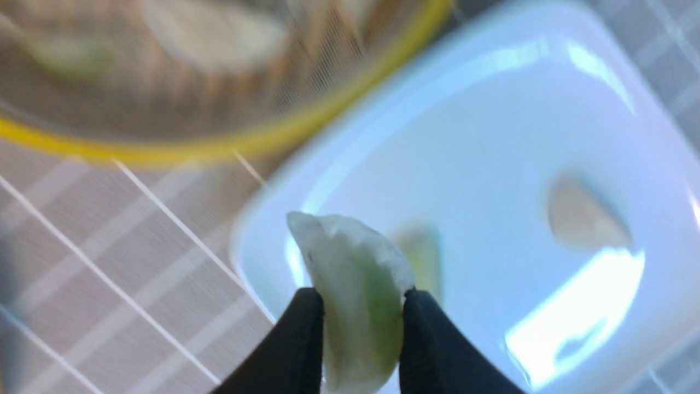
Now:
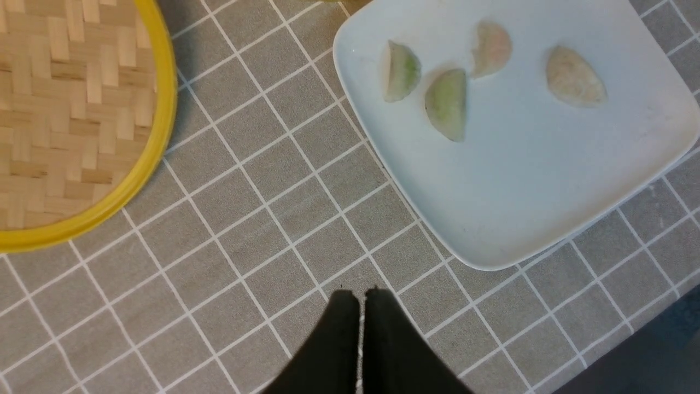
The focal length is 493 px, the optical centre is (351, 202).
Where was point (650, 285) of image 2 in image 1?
out of view
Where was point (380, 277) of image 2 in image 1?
out of view
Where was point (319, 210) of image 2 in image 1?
out of view
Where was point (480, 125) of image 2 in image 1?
[469, 303]
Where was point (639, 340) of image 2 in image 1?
out of view
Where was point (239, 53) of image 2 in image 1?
[91, 259]
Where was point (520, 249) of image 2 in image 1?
out of view
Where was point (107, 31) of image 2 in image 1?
out of view
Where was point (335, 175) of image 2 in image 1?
out of view
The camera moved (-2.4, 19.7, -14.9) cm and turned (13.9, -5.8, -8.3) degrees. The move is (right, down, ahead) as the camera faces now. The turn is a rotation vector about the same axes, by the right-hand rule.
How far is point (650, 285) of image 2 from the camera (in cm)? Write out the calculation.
Same point in image 1: out of view, so can't triangulate
Depth ~ 39.9 cm
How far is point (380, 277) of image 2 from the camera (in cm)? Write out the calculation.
Same point in image 1: out of view, so can't triangulate
Depth ~ 39.2 cm
